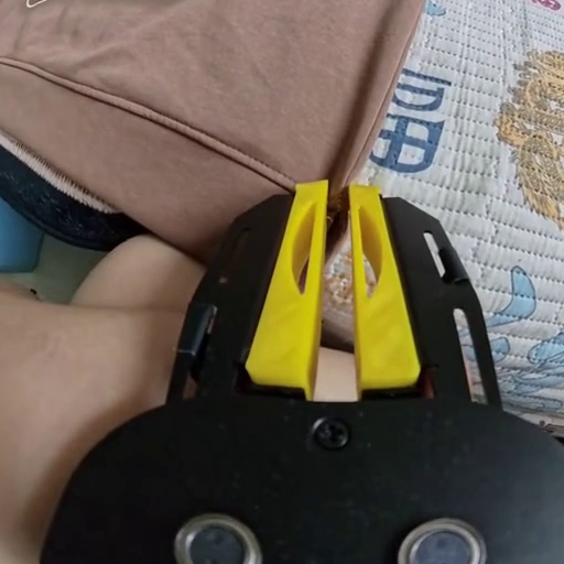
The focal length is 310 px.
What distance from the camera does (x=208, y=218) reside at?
0.234 m

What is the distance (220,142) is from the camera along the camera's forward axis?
0.707 ft

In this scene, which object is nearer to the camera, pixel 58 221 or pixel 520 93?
pixel 520 93

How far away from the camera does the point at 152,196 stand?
23.8 centimetres

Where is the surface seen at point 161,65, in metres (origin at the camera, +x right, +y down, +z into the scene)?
(-0.116, -0.180, 0.220)

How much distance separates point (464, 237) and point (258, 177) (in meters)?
0.163

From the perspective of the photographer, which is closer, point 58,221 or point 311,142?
point 311,142

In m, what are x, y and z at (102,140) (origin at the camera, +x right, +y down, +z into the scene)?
(-0.165, -0.113, 0.236)

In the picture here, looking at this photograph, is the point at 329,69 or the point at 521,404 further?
the point at 521,404

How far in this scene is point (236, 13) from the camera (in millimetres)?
211

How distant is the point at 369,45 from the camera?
0.202 metres

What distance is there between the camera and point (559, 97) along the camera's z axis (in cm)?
18.6

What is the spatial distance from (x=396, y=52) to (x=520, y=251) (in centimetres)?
19.9

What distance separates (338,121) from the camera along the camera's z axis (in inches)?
8.27

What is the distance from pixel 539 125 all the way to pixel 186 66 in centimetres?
32.9

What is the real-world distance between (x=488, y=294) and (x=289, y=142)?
195 millimetres

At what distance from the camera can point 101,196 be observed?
9.89 inches

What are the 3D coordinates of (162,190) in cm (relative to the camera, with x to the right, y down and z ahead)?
(-9.8, -6.8, 23.4)

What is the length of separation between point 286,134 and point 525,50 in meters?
0.281

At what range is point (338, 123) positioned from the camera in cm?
21.0

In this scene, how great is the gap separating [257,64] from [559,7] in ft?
1.341
